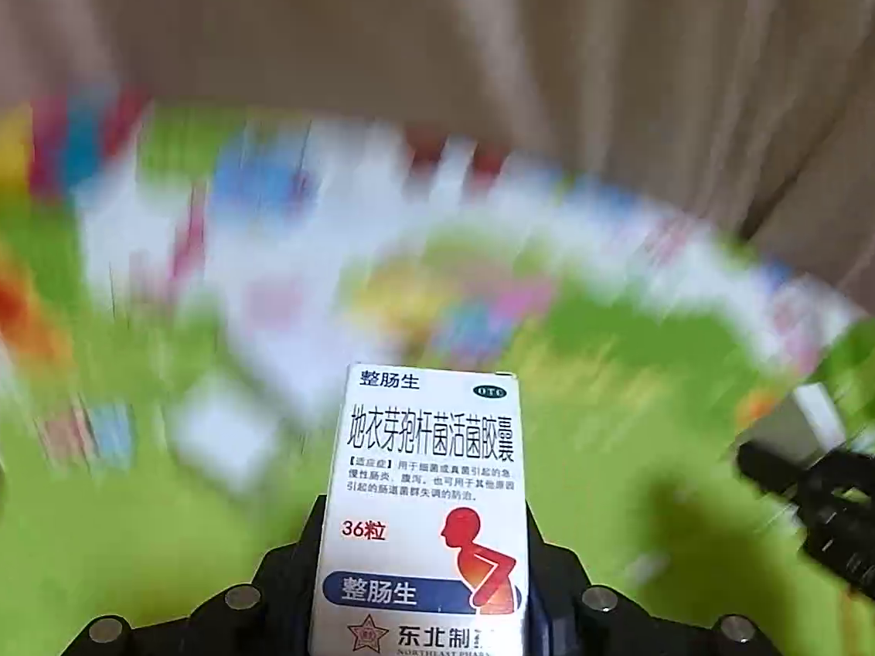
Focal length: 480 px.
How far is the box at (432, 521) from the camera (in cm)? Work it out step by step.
Real size: about 4.0 cm
Endpoints: (326, 515), (526, 527)
Size in pixels = sqrt((526 - 326)^2 + (527 - 515)^2) = 200 px
Distance from the camera = focal length * real size / size in pixels = 480 * 4.0 / 200 = 9.6 cm
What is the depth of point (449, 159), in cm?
39.2
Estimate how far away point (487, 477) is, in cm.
9.8
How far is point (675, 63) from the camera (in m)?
0.29
